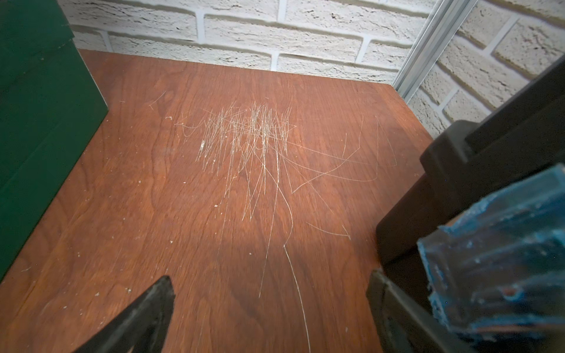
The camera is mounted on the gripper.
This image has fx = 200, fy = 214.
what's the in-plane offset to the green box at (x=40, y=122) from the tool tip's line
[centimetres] left: 19.4 and up: 5.1
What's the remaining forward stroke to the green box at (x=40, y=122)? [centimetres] 9.8
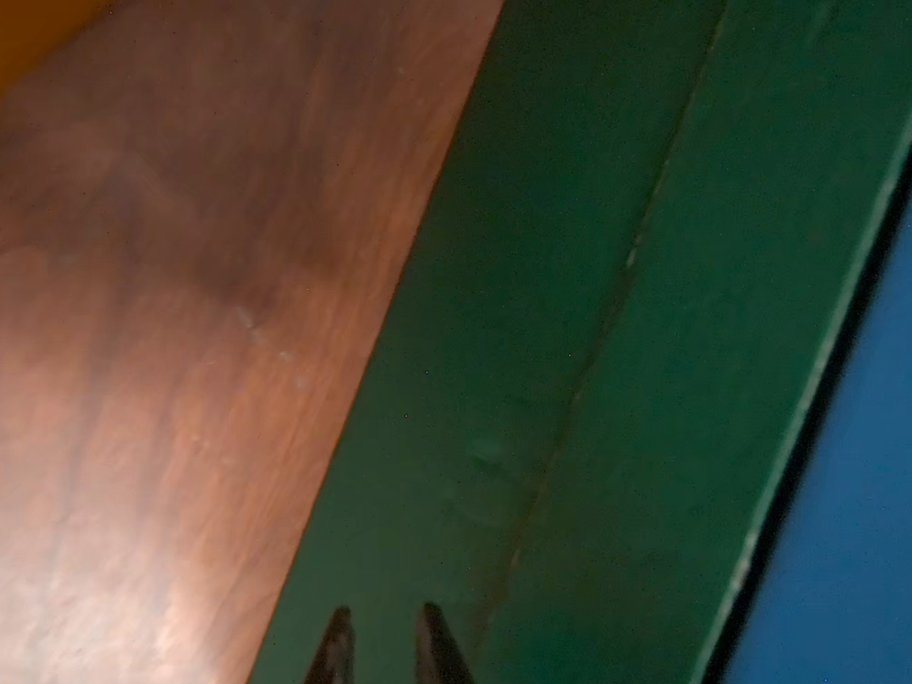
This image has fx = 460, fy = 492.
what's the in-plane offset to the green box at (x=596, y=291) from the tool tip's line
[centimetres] right: 4.7 and up: 5.2
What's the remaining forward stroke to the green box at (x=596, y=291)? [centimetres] 3.8
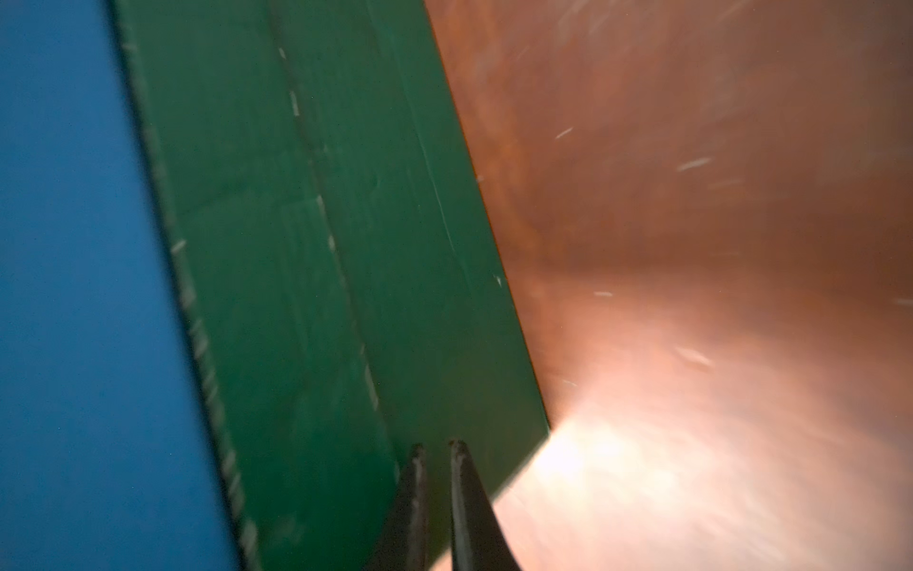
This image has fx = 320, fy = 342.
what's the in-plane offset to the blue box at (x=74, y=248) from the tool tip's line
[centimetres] left: 7.8 and up: 6.4
